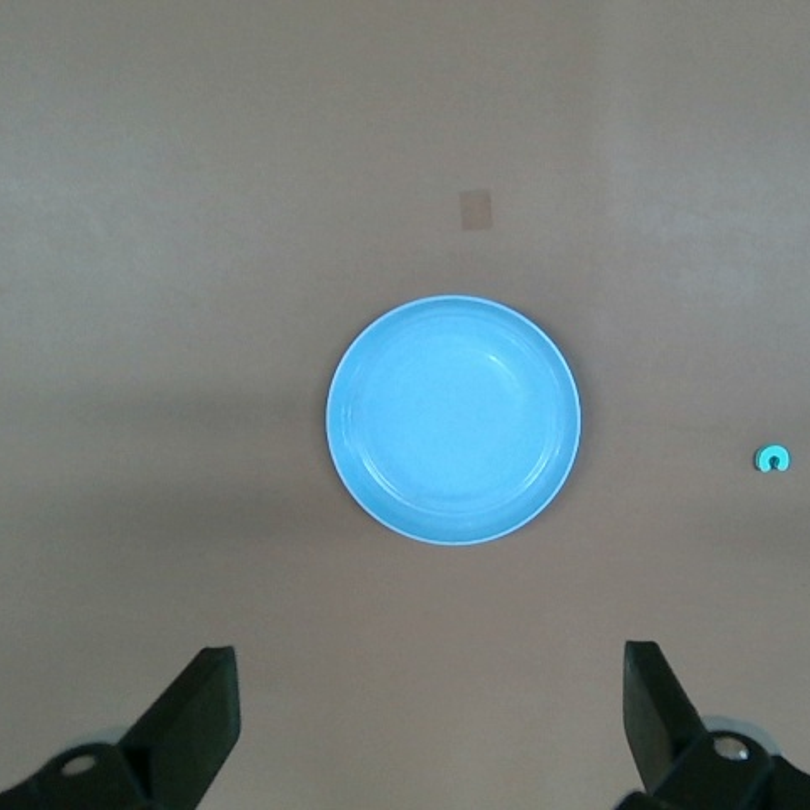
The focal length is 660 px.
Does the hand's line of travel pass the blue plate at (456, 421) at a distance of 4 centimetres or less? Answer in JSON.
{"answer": true}
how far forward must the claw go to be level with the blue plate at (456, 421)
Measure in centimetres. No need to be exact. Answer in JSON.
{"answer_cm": 37}
